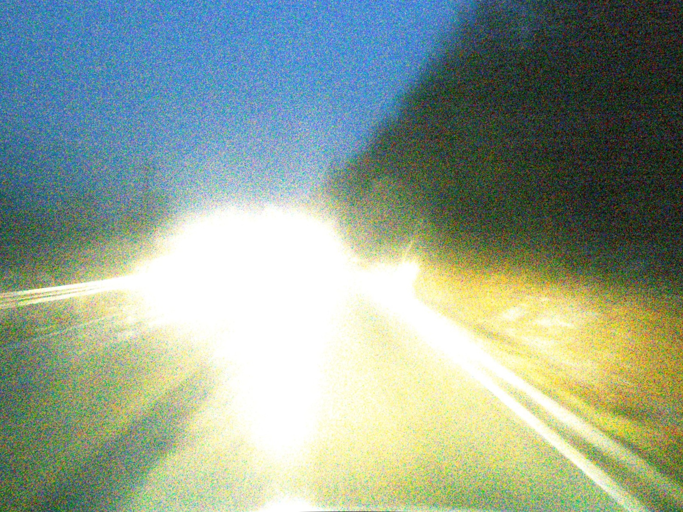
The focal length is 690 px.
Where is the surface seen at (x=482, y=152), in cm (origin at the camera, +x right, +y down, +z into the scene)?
(578, -403, 2808)

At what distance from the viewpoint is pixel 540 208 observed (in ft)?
75.3

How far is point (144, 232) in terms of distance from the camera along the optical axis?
43125 millimetres

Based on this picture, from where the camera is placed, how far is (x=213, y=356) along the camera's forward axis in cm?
1019

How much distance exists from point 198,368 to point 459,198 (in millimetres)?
28799

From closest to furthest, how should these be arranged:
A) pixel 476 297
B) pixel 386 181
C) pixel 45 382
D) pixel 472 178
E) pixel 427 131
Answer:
1. pixel 45 382
2. pixel 476 297
3. pixel 472 178
4. pixel 427 131
5. pixel 386 181

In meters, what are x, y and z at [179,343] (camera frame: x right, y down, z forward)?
(-2.72, 1.40, 11.67)

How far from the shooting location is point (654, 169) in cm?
1509

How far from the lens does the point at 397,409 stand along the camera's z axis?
22.1ft

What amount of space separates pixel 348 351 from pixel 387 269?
51.6 ft

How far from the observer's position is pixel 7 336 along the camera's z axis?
13119 mm

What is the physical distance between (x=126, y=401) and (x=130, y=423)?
2.83 ft

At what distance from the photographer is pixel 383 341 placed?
1217cm

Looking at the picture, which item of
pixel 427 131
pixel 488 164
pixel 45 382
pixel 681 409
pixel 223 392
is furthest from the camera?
pixel 427 131

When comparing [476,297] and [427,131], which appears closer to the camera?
[476,297]

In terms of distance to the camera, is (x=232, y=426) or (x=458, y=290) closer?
(x=232, y=426)

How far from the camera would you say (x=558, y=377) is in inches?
305

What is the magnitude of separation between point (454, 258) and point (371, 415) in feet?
73.3

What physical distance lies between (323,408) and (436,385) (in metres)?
1.69

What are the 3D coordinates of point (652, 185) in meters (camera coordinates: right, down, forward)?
(6.72, -1.45, 14.78)

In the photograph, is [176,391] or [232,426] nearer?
[232,426]

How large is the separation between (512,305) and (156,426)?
10618mm

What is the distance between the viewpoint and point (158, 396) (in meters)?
7.21
